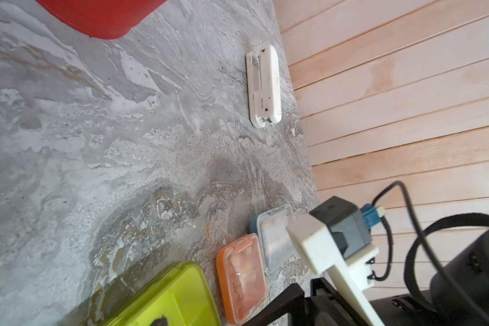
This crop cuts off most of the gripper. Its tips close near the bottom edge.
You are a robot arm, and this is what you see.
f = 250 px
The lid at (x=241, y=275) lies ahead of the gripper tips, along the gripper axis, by 5 in.
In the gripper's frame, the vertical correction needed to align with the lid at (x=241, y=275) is 4 in down.
